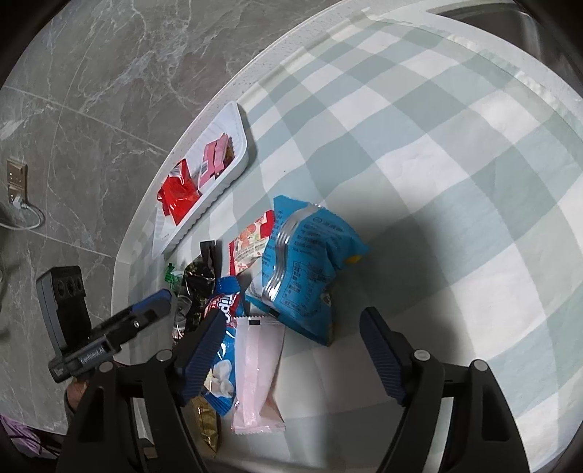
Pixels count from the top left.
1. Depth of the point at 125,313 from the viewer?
Its depth is about 21.0 cm.
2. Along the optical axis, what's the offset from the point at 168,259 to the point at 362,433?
About -25.9 cm.
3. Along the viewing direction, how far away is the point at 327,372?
I'd say 14.2 cm.
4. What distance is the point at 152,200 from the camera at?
That's 46.1 cm.
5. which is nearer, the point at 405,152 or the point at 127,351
That's the point at 405,152.
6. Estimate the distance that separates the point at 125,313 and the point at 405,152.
33.5 cm or so.
